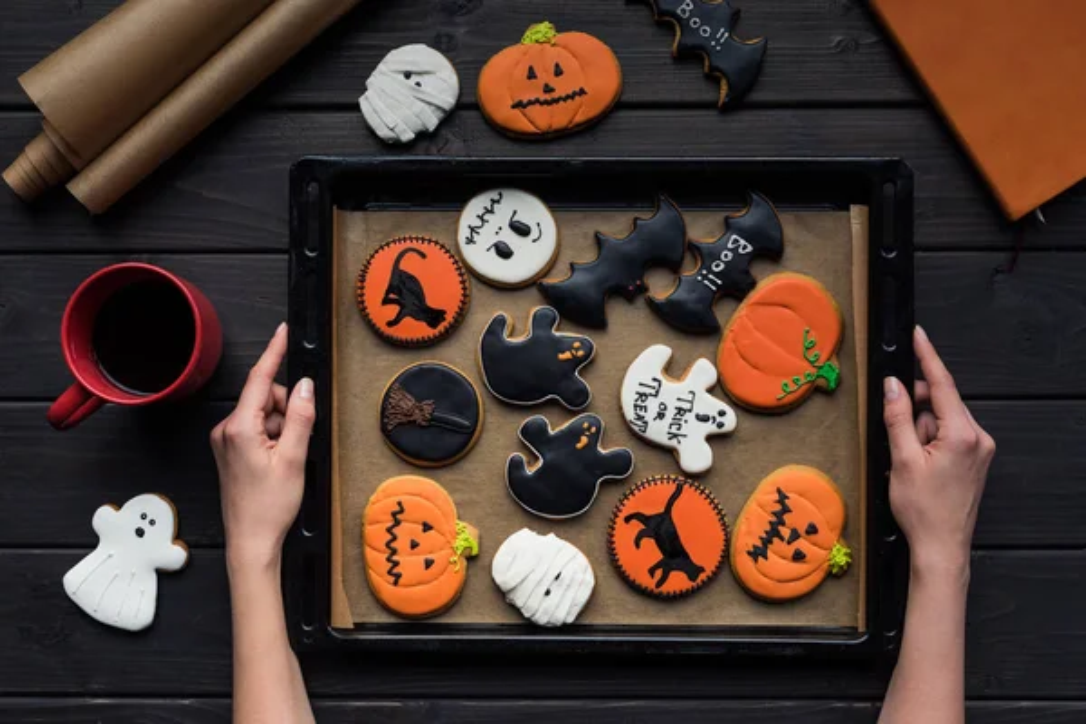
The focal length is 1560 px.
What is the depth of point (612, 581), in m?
1.046
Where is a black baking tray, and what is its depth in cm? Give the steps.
Pixel: (594, 190)
Opposite edges: (290, 381), (909, 370)
Size in the image = sqrt((909 - 290)**2 + (381 - 370)**2) = 619 px
Physical size ~ 41.1 cm
Distance from the camera = focal length * physical size / size in the image = 1560 * 41.1 / 619 = 103.6 cm
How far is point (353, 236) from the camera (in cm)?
105.5
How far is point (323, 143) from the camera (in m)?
1.071
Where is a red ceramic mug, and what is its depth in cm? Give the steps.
Pixel: (134, 341)
Opposite edges: (47, 415), (205, 297)
Size in the image = sqrt((205 - 47)**2 + (415 - 297)**2) = 197 px
Physical size ~ 13.0 cm
Distance from the camera = focal length * physical size / size in the image = 1560 * 13.0 / 197 = 102.9 cm
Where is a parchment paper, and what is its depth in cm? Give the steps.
Pixel: (614, 353)
Opposite edges: (335, 422), (860, 422)
Size in the image = 860 - 335 = 525 px
Physical size ~ 35.4 cm
Distance from the camera = focal length * physical size / size in the image = 1560 * 35.4 / 525 = 105.2 cm
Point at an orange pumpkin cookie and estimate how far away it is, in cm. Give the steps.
Pixel: (549, 84)
Opposite edges: (478, 98), (621, 67)
Size in the image = sqrt((621 - 478)**2 + (98 - 67)**2) = 146 px
Physical size ~ 9.9 cm
Distance from the camera = focal length * physical size / size in the image = 1560 * 9.9 / 146 = 105.8 cm
